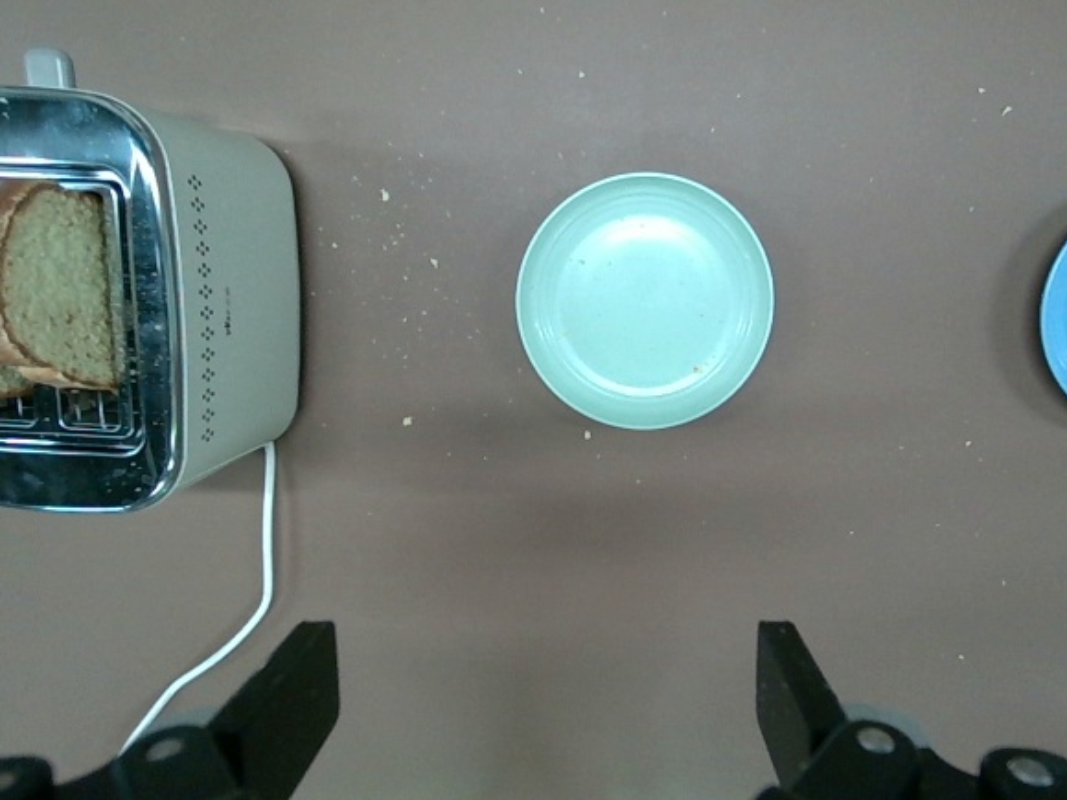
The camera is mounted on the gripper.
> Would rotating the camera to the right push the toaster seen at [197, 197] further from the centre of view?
yes
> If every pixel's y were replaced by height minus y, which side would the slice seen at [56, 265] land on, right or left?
left
